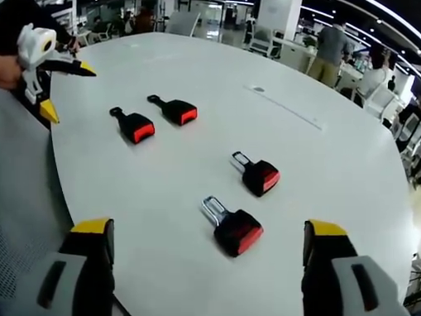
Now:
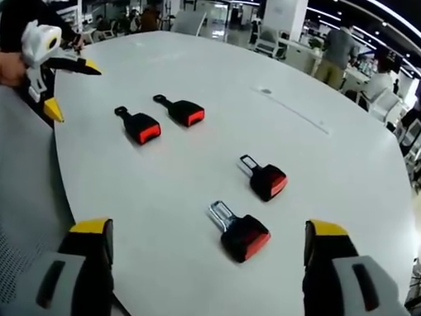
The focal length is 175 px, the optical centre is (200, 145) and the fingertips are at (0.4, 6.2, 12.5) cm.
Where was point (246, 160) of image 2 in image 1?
[238, 156]
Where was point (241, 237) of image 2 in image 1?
[234, 231]
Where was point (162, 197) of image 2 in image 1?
[156, 194]
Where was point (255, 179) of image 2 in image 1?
[247, 174]
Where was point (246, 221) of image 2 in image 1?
[239, 215]
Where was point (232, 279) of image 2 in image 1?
[226, 275]
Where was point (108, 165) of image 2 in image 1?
[104, 164]
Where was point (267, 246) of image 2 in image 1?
[260, 240]
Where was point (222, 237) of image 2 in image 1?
[215, 231]
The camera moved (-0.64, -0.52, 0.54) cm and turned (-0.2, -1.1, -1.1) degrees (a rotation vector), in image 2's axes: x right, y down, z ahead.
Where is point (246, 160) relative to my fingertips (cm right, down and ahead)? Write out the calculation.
In image 1: (238, 156)
Lens distortion: small
Corrected for the turn = (238, 156) rotated by (0.2, 1.1, 1.1) degrees = (241, 156)
Shift in x = 241 - 246 = -5 px, too small to triangulate
Depth by eye ≈ 29.1 cm
Right of the camera = (x - centre x) × depth / focal length = (246 - 200) × 29.1 / 175 = 7.6 cm
Down from the camera = (y - centre y) × depth / focal length = (160 - 145) × 29.1 / 175 = 2.5 cm
Offset = (right, down, depth) - fingertips = (7.6, 2.5, 29.1) - (0.4, 6.2, 12.5) = (7.2, -3.7, 16.6) cm
Between the fingers? no
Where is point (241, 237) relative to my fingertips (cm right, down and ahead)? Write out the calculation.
In image 1: (234, 231)
Lens distortion: too large to triangulate
Depth by eye ≈ 17.7 cm
Right of the camera ≈ 4.7 cm
Down from the camera ≈ 10.6 cm
Offset = (right, down, depth) - fingertips = (4.7, 10.6, 17.7) - (0.4, 6.2, 12.5) = (4.3, 4.4, 5.2) cm
Between the fingers? no
